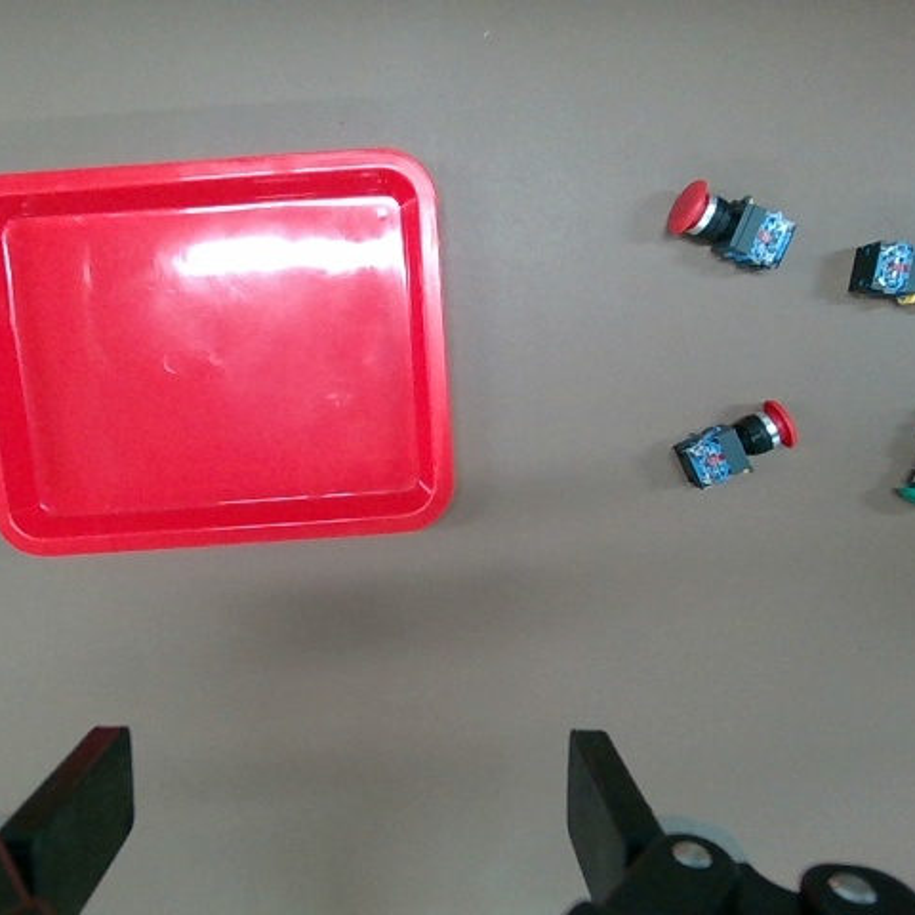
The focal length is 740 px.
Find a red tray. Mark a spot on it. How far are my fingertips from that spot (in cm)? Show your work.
Where the fingertips would meet: at (352, 745), depth ≈ 16.4 cm
Red tray: at (204, 351), depth ≈ 53.6 cm
Forward = object depth − fingertip depth = 53.6 − 16.4 = 37.2 cm
Right of the fingertips ≈ -13.0 cm
Down from the fingertips ≈ -14.5 cm
Straight-line distance = √(forward² + right² + down²) = √(37.2² + (-13.0)² + (-14.5)²) = 42.0 cm
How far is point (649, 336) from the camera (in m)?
0.542
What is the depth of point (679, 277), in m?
0.536
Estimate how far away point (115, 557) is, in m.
0.561
